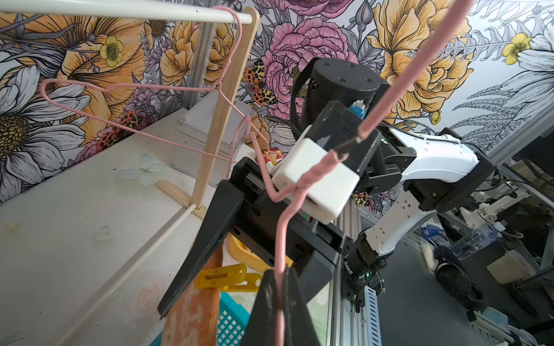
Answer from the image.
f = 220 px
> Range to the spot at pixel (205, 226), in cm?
15.0
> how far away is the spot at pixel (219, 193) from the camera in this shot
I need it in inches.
6.3
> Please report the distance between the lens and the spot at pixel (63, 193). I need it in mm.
492
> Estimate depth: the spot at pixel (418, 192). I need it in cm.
43.2
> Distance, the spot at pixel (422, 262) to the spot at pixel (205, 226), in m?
0.986
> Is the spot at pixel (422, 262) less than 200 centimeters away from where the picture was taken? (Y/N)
Y
